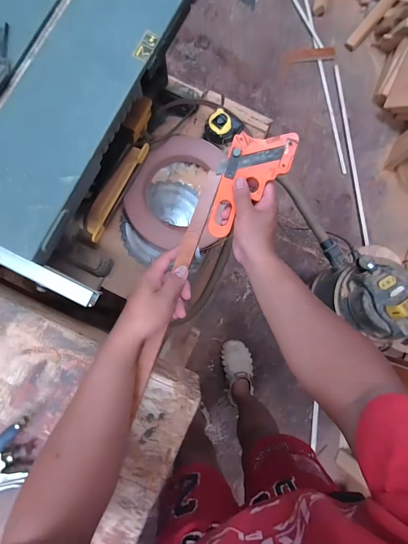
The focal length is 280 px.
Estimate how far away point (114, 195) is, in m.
0.645
